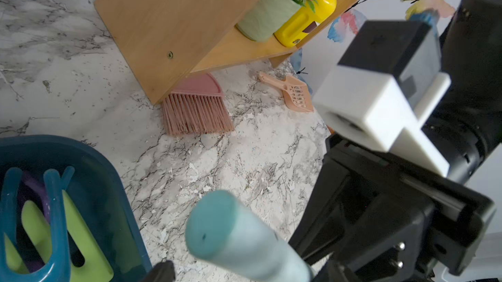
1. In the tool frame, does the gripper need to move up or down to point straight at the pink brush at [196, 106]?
down
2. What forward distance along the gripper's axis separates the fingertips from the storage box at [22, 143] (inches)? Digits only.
3.4
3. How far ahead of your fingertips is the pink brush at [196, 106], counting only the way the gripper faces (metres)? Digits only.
0.283
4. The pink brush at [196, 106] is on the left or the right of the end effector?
left
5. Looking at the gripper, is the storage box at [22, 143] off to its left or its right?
left
